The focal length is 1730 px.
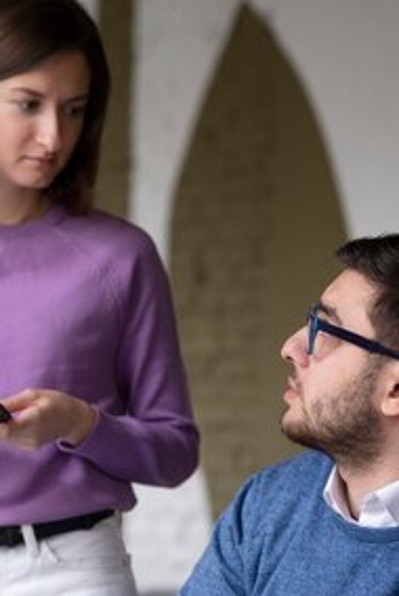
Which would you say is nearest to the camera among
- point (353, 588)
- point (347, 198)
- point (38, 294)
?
point (353, 588)

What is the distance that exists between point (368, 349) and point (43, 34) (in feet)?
2.40

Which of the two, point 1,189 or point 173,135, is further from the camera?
point 173,135

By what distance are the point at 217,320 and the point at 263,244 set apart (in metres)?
0.31

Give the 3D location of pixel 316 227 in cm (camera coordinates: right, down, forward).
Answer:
(37, -22, 549)

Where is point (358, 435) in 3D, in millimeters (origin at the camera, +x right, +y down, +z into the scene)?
(179, 155, 1950)

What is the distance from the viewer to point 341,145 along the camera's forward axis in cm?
547

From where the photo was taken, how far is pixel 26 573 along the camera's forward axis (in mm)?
2253

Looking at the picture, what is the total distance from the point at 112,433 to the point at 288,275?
329cm

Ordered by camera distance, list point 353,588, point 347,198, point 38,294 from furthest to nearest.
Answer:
1. point 347,198
2. point 38,294
3. point 353,588

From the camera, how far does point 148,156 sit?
5939mm

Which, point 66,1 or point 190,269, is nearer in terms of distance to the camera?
point 66,1

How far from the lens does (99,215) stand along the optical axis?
2530 millimetres

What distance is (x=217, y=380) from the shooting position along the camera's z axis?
5702mm

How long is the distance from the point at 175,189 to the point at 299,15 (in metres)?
0.72

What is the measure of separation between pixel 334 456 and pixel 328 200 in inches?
139

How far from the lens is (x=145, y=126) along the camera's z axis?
235 inches

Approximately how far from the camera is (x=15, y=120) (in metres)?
2.43

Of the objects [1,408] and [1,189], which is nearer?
[1,408]

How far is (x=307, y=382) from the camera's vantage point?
6.61 feet

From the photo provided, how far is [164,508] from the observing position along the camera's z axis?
572 cm

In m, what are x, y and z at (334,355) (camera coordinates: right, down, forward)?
(0.16, 0.07, 2.03)

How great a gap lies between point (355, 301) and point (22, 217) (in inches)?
26.0
